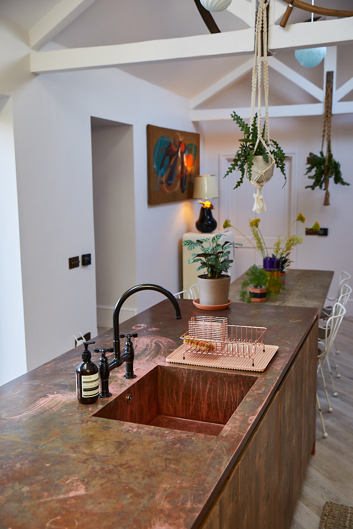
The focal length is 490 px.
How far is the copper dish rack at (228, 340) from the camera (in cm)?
215.8
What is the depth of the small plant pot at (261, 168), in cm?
279.5
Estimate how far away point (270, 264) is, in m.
4.098
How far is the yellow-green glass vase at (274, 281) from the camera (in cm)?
397.1
